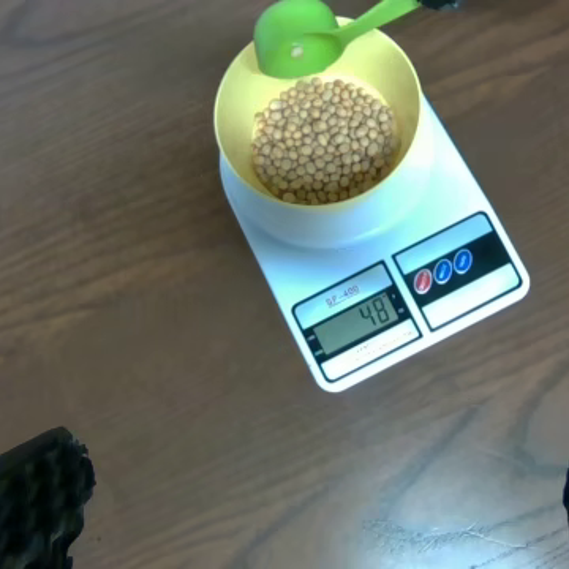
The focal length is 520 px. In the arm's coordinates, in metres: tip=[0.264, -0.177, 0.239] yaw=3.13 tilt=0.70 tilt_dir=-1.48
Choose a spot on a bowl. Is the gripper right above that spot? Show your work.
Bowl: pixel (337, 223)
Spot straight below the gripper: (359, 425)
Gap right in the picture ≈ -0.011 m
Gap up in the picture ≈ 0.118 m
Picture right, in the arm's axes = (cos(yaw), sin(yaw)) = (cos(3.13), sin(3.13)) = (-1.000, 0.012)
Picture up, in the arm's axes = (-sin(yaw), cos(yaw)) = (-0.012, -1.000)
Move = gap right × picture right + gap up × picture up = -0.011 × (-1.000, 0.012) + 0.118 × (-0.012, -1.000) = (0.010, -0.118) m
Goal = tip + move = (0.264, -0.177) + (0.010, -0.118) = (0.274, -0.295) m
Distance to move = √(0.010² + (-0.118)²) = 0.118 m
Lined up (within 0.02 m)? 0.118 ≥ 0.02, so no
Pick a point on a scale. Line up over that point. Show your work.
Scale: pixel (376, 297)
Spot straight below the gripper: (359, 425)
Gap right in the picture ≈ 0.011 m
Gap up in the picture ≈ 0.080 m
Picture right, in the arm's axes = (cos(yaw), sin(yaw)) = (cos(3.13), sin(3.13)) = (-1.000, 0.012)
Picture up, in the arm's axes = (-sin(yaw), cos(yaw)) = (-0.012, -1.000)
Move = gap right × picture right + gap up × picture up = 0.011 × (-1.000, 0.012) + 0.080 × (-0.012, -1.000) = (-0.012, -0.080) m
Goal = tip + move = (0.264, -0.177) + (-0.012, -0.080) = (0.252, -0.257) m
Distance to move = √((-0.012)² + (-0.080)²) = 0.081 m
Lined up to begin with (within 0.02 m)? 0.081 ≥ 0.02, so no
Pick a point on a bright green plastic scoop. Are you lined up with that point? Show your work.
Bright green plastic scoop: pixel (302, 40)
Spot straight below the gripper: (359, 425)
Gap right in the picture ≈ -0.024 m
Gap up in the picture ≈ 0.184 m
Picture right, in the arm's axes = (cos(yaw), sin(yaw)) = (cos(3.13), sin(3.13)) = (-1.000, 0.012)
Picture up, in the arm's axes = (-sin(yaw), cos(yaw)) = (-0.012, -1.000)
Move = gap right × picture right + gap up × picture up = -0.024 × (-1.000, 0.012) + 0.184 × (-0.012, -1.000) = (0.022, -0.184) m
Goal = tip + move = (0.264, -0.177) + (0.022, -0.184) = (0.286, -0.361) m
Distance to move = √(0.022² + (-0.184)²) = 0.185 m
Lined up (within 0.02 m)? 0.185 ≥ 0.02, so no
